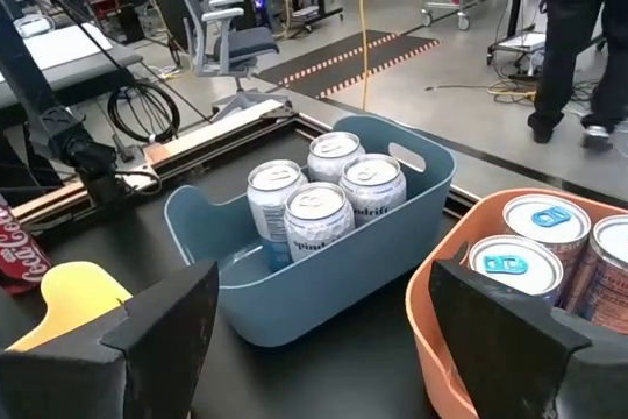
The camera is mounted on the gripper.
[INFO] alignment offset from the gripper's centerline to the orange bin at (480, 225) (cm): right 14.7, down 6.5
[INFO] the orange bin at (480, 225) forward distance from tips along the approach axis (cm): 19.2
